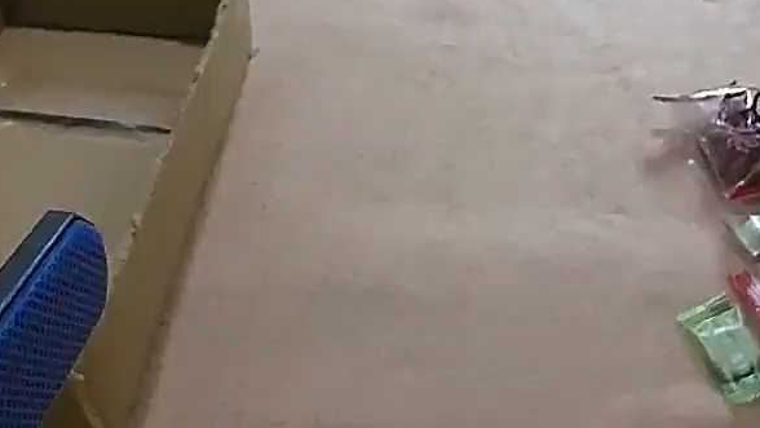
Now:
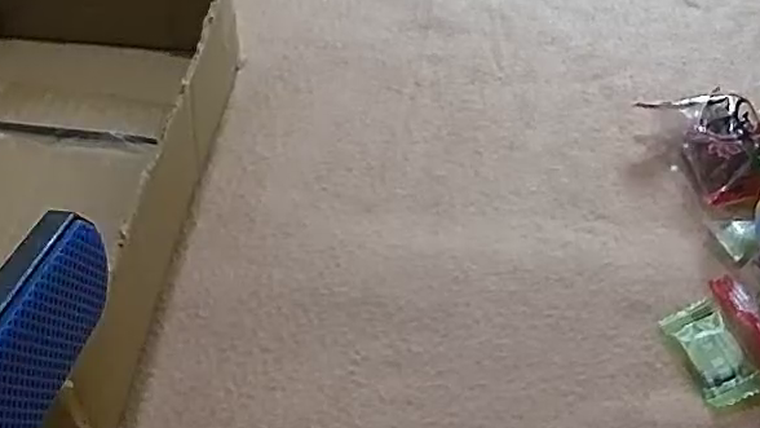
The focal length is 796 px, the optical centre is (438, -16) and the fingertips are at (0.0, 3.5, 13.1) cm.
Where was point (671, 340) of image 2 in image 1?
[689, 335]
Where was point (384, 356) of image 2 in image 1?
[397, 348]
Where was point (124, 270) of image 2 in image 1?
[135, 262]
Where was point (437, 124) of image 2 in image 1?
[452, 114]
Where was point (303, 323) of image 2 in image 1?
[315, 315]
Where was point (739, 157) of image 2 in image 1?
[758, 151]
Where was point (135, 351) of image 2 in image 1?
[145, 342]
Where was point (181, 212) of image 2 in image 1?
[193, 202]
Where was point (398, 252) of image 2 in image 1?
[412, 243]
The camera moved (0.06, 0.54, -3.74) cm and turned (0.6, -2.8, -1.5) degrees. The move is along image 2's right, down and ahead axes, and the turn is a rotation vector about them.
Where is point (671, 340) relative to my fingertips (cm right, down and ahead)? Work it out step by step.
Match in image 1: (689, 335)
Lens distortion: too large to triangulate
Depth by eye ≈ 27.2 cm
Right of the camera ≈ 8.8 cm
Down from the camera ≈ 13.5 cm
From the fingertips = (right, down, depth) − fingertips = (8.8, 13.5, 27.2) − (0.0, 3.5, 13.1) = (8.8, 10.0, 14.1) cm
Is that point where the fingertips would close? no
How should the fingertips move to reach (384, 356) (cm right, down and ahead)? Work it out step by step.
Match in image 1: (397, 348)
Lens distortion: too large to triangulate
Depth by eye ≈ 27.1 cm
Right of the camera ≈ -2.0 cm
Down from the camera ≈ 13.7 cm
From the fingertips = (right, down, depth) − fingertips = (-2.0, 13.7, 27.1) − (0.0, 3.5, 13.1) = (-2.0, 10.2, 14.0) cm
Is that point where the fingertips would close? no
